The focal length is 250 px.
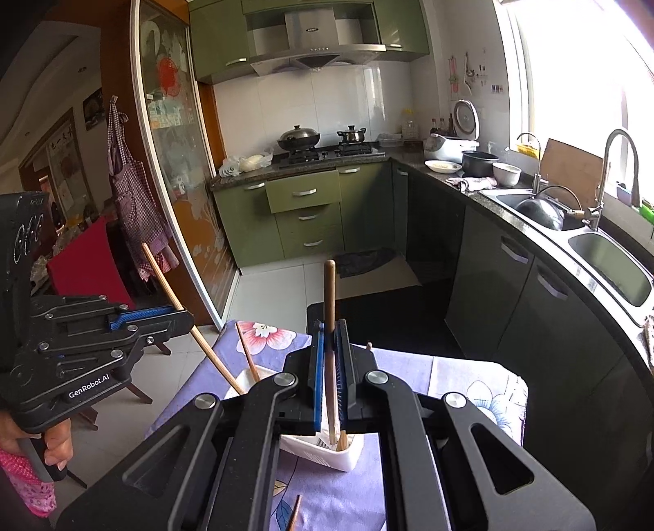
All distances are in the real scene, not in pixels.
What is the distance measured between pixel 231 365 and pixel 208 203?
1447 mm

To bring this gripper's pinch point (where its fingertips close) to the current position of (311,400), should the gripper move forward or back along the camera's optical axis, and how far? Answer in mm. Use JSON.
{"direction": "back", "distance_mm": 56}

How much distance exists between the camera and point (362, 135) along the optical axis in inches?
68.48

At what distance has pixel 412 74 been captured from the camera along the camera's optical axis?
1.640m

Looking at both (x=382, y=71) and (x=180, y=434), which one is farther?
(x=382, y=71)

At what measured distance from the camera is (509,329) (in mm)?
703

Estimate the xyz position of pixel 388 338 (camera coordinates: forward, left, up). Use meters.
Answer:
(1.339, -0.355, -0.381)

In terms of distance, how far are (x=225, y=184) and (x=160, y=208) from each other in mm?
615

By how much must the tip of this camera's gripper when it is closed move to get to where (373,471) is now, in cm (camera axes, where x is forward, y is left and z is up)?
(14.1, -6.8, -25.2)

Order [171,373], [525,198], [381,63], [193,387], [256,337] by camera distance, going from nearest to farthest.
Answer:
[193,387] → [256,337] → [525,198] → [171,373] → [381,63]

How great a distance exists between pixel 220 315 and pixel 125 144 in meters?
1.213

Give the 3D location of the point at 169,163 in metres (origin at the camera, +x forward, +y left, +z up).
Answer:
(1.104, 0.853, 0.581)

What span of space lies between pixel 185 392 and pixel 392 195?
68.52 inches

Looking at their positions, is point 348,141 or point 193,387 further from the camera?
point 348,141

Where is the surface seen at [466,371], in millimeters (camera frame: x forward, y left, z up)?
(378, -256, -184)

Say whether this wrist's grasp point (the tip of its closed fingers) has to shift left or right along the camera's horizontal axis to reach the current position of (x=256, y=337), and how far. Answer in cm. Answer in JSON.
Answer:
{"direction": "left", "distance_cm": 15.1}

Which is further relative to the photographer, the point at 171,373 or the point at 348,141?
the point at 348,141

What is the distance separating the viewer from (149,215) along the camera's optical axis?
1.039 meters

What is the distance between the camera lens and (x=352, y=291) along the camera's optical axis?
1.729 metres

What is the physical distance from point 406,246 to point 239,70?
1837mm

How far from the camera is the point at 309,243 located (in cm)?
194.2

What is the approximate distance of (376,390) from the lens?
73 millimetres

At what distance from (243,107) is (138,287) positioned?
6.589 ft

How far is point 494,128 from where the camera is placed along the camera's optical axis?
1.101 metres

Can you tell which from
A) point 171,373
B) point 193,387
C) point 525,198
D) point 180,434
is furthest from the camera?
point 171,373

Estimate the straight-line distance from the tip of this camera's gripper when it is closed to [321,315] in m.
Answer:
1.461

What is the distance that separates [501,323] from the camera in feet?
2.481
